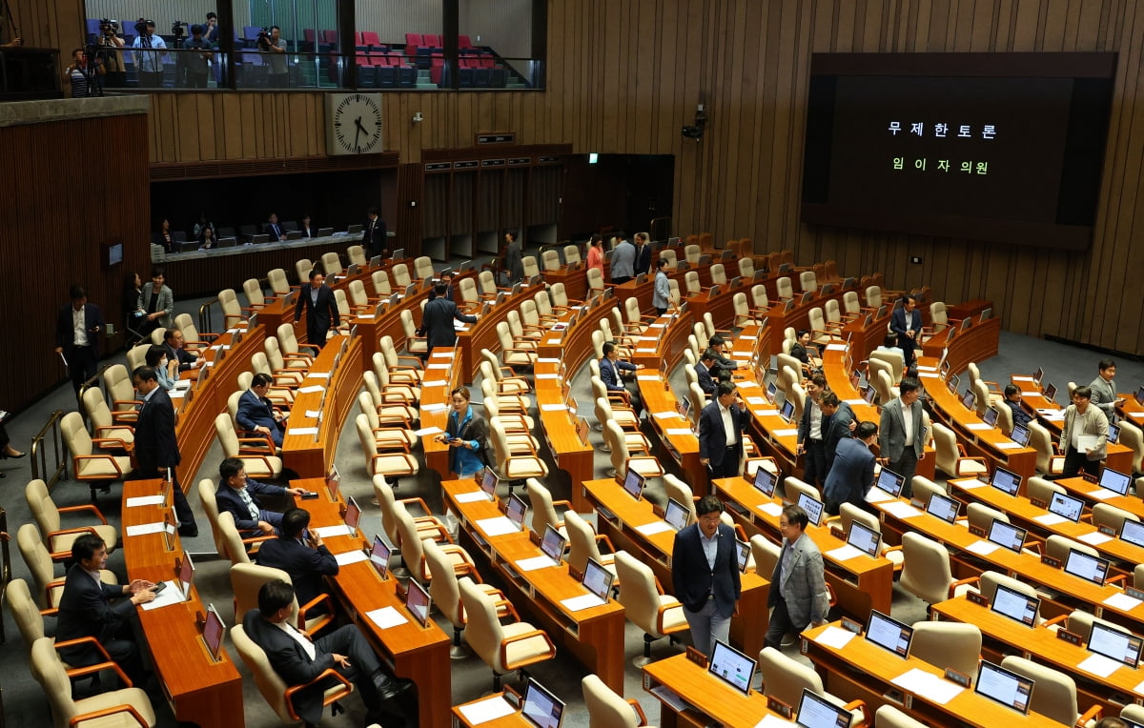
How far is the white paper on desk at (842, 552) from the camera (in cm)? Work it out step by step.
Edge pixels: (825, 553), (865, 553)
True size ≈ 29.3 cm
Size in the image = 865 - 825 = 40 px
Focal length ≈ 1040 px
Distance from the camera = focal length · true size / size in the image = 1040 · 29.3 / 40 = 761.8 cm
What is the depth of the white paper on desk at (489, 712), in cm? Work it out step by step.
Edge pixels: (459, 718), (509, 703)
True size ≈ 27.8 cm
Size in the image = √((509 - 459)² + (718 - 703)²) = 52 px
Distance from the camera = focal length · true size / size in the image = 1040 · 27.8 / 52 = 556.0 cm
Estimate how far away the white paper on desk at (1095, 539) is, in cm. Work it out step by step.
Edge pixels: (1076, 539), (1113, 538)
True size ≈ 30.4 cm
Size in the image = √((1113 - 1076)² + (539 - 538)²) = 37 px
Distance from the camera = focal length · true size / size in the image = 1040 · 30.4 / 37 = 854.5 cm
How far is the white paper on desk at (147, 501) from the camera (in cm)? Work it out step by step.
Edge pixels: (124, 502), (164, 499)
True size ≈ 29.1 cm
Size in the image = √((164 - 124)² + (502 - 499)²) = 40 px
Distance from the camera = focal length · true size / size in the image = 1040 · 29.1 / 40 = 756.6 cm
